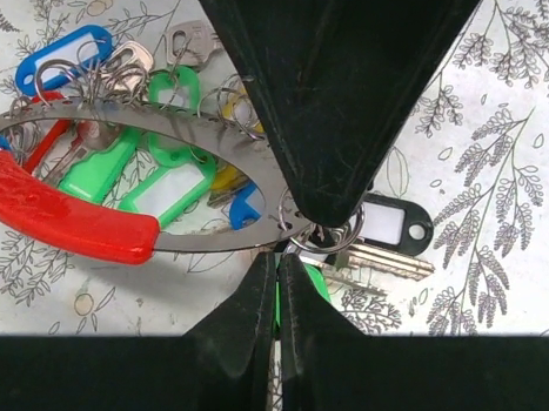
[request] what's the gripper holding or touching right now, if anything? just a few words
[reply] a metal ring with keys on it
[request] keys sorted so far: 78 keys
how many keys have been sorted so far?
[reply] 78 keys have been sorted so far.
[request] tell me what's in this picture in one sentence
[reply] a black gripper is at a big metal ring with a red grip, which has lots of keys and colorful key tags on it, over a white surface with a leafy plant pattern.
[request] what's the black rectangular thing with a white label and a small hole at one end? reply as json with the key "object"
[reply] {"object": "key tag"}
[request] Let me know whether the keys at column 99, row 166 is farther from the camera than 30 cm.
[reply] No.
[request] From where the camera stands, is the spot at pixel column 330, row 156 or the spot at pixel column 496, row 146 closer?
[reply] The spot at pixel column 330, row 156.
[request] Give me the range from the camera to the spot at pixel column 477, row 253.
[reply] 18.8 cm.
